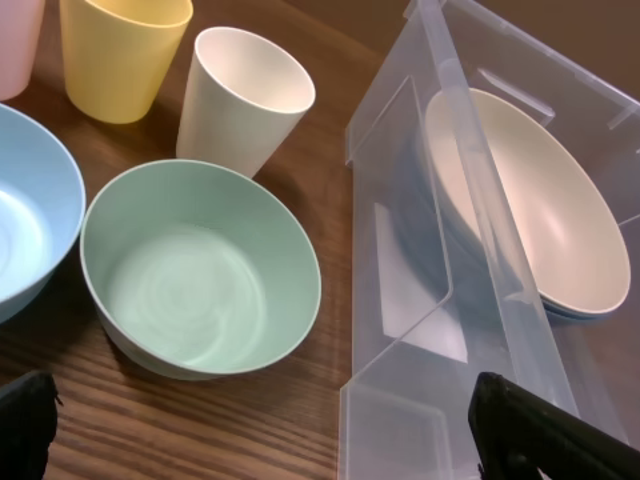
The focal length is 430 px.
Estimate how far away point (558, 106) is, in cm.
36.5
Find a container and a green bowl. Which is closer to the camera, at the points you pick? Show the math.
Container: at (450, 318), depth: about 17.2 cm
Green bowl: at (202, 266), depth: about 25.3 cm
Comparison: 17.2 < 25.3
Closer: container
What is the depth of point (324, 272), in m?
0.293
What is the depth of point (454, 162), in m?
0.199
